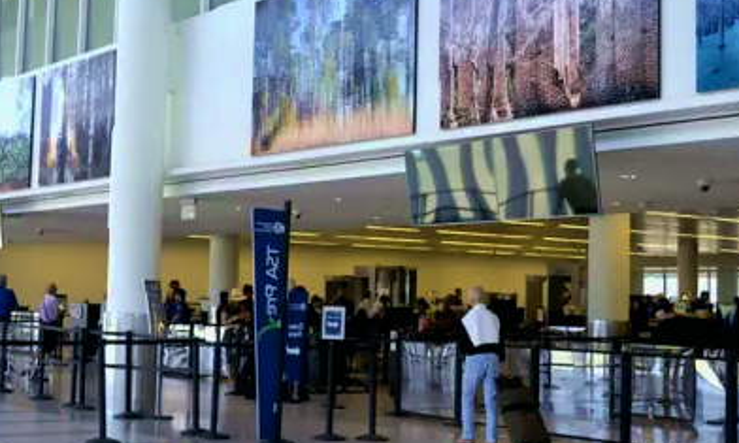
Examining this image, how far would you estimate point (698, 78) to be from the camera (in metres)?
11.0

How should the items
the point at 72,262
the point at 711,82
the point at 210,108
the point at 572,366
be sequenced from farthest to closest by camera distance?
the point at 72,262, the point at 210,108, the point at 572,366, the point at 711,82

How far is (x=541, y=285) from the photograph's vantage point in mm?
47954

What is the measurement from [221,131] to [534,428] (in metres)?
7.17

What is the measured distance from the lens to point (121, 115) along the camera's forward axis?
18.0 meters

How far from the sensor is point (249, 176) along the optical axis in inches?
686

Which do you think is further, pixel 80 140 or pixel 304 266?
pixel 304 266

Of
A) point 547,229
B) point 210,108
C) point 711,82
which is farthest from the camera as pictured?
point 547,229

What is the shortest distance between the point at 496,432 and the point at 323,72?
5.22 meters

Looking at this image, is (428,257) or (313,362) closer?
(313,362)

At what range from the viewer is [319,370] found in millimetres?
19341

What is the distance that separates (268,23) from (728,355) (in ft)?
25.1

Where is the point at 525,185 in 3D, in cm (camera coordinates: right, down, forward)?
(155, -36, 1266)

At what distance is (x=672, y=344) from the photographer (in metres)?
19.6

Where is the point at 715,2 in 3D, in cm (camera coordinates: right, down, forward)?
(294, -186, 1081)

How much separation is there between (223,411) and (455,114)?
4.74 meters

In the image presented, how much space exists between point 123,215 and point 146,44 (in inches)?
97.3

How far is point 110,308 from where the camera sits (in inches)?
699

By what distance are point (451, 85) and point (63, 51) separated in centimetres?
1058

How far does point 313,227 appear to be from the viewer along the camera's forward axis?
1071 inches

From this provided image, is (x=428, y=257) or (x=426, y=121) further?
(x=428, y=257)

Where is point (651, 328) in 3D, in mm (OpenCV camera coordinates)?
(5275, 2008, 23974)

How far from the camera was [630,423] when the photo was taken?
12.6 meters
